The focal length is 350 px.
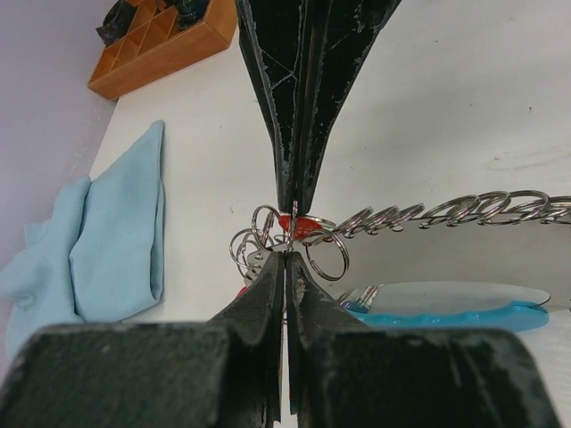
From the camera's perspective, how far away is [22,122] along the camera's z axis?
563mm

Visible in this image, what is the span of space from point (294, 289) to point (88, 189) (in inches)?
19.45

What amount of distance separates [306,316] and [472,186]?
19.5 cm

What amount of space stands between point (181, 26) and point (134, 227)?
0.304 metres

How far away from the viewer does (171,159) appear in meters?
0.470

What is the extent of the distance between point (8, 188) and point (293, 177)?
608mm

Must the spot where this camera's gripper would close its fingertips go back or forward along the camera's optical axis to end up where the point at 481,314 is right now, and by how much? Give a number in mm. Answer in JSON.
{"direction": "forward", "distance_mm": 50}

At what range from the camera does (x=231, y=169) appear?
0.387 metres

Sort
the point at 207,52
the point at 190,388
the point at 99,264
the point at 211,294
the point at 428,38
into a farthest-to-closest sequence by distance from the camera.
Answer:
the point at 207,52 > the point at 99,264 > the point at 211,294 > the point at 428,38 > the point at 190,388

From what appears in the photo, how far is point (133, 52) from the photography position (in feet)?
2.079

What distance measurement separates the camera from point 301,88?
10.5 cm

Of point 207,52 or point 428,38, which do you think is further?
point 207,52

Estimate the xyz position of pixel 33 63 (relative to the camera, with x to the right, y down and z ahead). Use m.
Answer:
(-0.435, -0.253, 0.582)

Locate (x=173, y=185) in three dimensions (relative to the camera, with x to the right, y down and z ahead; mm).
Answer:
(-149, -36, 443)

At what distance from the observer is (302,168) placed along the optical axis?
12.5 centimetres

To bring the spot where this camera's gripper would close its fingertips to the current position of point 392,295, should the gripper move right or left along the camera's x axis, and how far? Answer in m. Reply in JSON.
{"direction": "right", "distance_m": 0.070}

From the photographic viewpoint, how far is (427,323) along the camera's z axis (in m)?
0.214

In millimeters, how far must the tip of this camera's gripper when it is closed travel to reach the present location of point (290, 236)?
12

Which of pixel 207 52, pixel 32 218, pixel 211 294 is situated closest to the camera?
pixel 211 294

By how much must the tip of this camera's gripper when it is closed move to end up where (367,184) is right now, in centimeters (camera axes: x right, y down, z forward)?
(6.3, -4.2, 12.9)

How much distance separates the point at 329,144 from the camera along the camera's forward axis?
31.7 centimetres

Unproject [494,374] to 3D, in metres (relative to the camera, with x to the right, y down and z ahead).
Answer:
(0.018, 0.014, 0.030)

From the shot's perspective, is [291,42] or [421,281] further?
[421,281]

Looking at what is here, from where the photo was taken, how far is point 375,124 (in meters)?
0.295

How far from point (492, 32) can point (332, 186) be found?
0.557 feet

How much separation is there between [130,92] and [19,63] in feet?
0.551

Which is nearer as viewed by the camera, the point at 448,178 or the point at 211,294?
the point at 448,178
